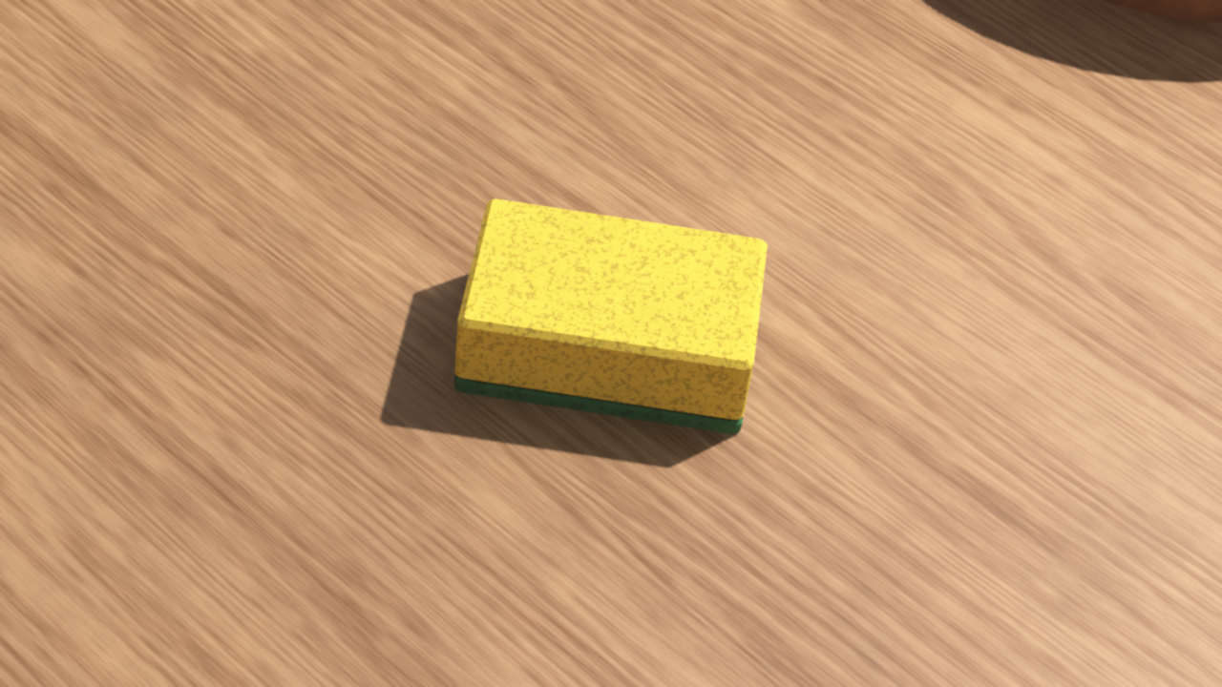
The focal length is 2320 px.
the surface at 945,370 camera depth ... 0.79 m.
the sponge located at 611,316 distance from lens ... 0.75 m.
the surface at 1011,193 depth from viewpoint ... 0.86 m.
distance from camera to the surface at 674,343 ... 0.74 m.
lens-to-surface at 652,33 distance ... 0.91 m.
Euclidean distance the sponge located at 611,316 to the surface at 655,408 ... 0.04 m.
farther target (the surface at 268,12, the surface at 537,280) ... The surface at 268,12.
the surface at 655,408 depth value ... 0.76 m.
